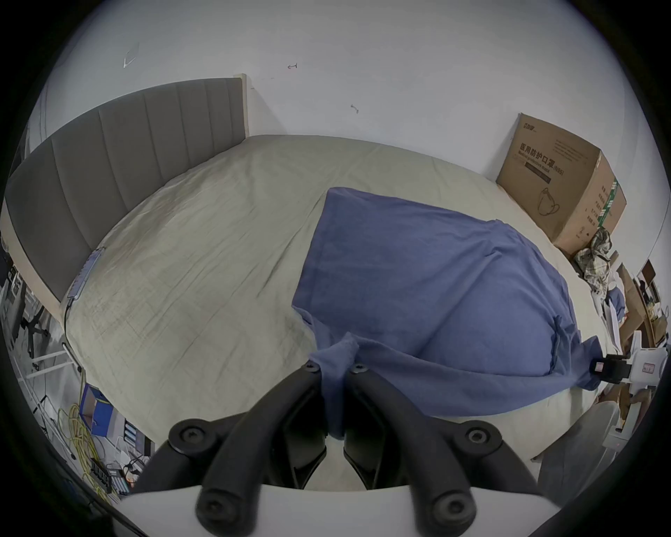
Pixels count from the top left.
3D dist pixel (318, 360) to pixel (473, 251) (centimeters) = 37.3
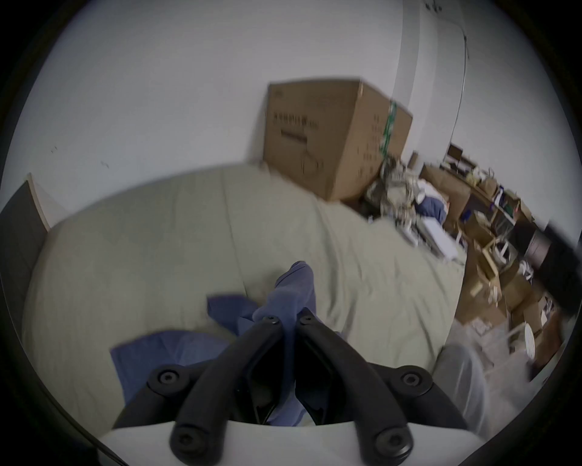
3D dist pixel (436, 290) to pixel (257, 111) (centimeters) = 116.5
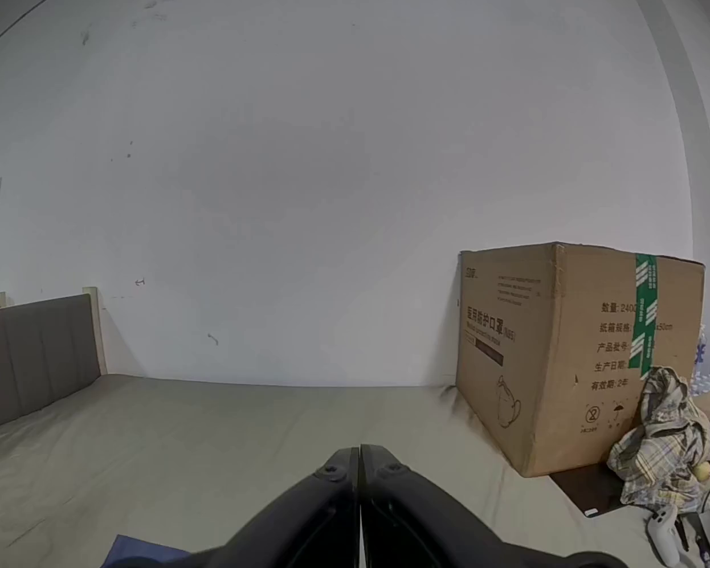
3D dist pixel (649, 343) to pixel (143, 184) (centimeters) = 172.8
